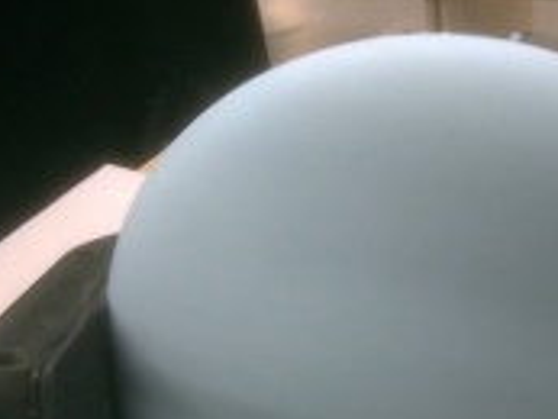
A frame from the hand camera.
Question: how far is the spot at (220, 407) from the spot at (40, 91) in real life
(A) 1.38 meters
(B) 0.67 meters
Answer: A

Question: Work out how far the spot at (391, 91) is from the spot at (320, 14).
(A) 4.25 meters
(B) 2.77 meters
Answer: B

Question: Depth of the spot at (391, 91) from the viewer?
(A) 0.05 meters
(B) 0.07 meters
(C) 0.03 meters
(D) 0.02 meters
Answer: B

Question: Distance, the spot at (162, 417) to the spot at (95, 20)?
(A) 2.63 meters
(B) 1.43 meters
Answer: B

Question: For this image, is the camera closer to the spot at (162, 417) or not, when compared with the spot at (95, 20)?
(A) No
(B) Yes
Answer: B

